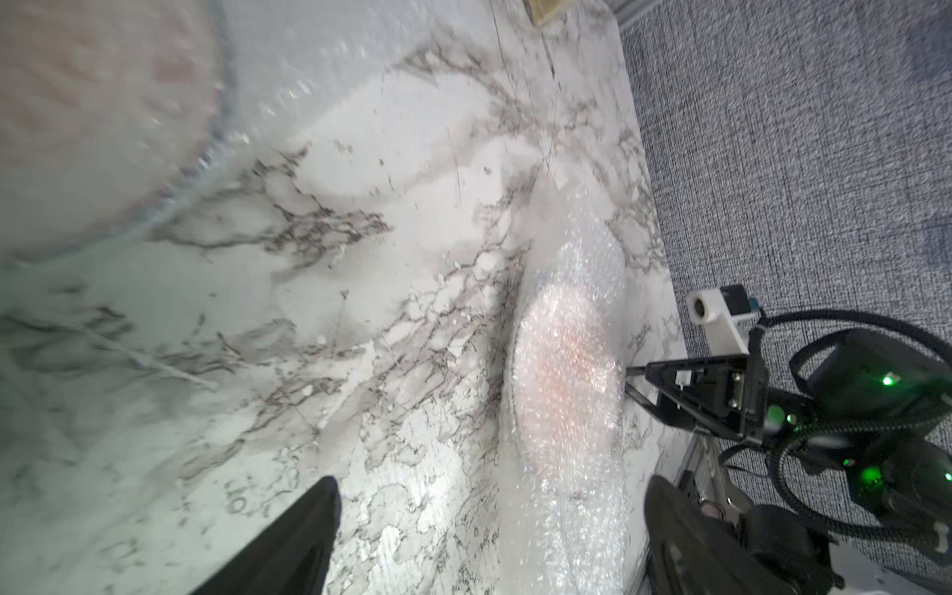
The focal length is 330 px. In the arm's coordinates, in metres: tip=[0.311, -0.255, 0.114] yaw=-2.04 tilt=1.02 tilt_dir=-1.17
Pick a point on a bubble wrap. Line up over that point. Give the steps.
Bubble wrap: at (560, 426)
Where the gripper would land: (334, 446)
Error right in the picture: about 0.185 m
Error up in the picture: about -0.004 m
Picture right, in the arm's axes = (cos(yaw), sin(yaw)) = (cos(-2.04), sin(-2.04)) = (-0.452, -0.892)
Picture up, in the arm's axes = (-sin(yaw), cos(yaw)) = (0.892, -0.452)
Move = error right * picture right + error up * picture up = 0.185 * (-0.452, -0.892) + (-0.004) * (0.892, -0.452) = (-0.087, -0.163) m
Goal = tip + move = (0.311, -0.255) + (-0.087, -0.163) = (0.224, -0.418) m
Distance to move = sqrt((-0.087)^2 + (-0.163)^2) = 0.185 m
Lined up already (within 0.02 m)? 0.185 >= 0.02, so no
